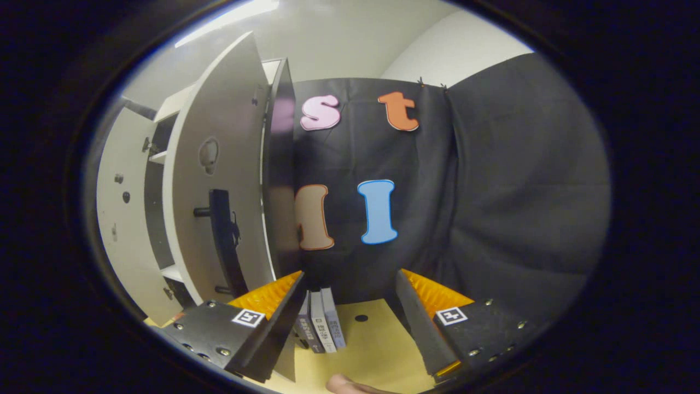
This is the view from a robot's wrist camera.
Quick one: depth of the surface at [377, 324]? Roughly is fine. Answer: about 22 in
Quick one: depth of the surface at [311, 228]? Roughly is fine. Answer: about 29 in
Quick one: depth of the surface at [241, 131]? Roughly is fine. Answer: about 10 in
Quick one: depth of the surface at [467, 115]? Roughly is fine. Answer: about 26 in
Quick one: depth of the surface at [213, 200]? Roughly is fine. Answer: about 5 in
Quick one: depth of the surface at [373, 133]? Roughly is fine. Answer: about 30 in
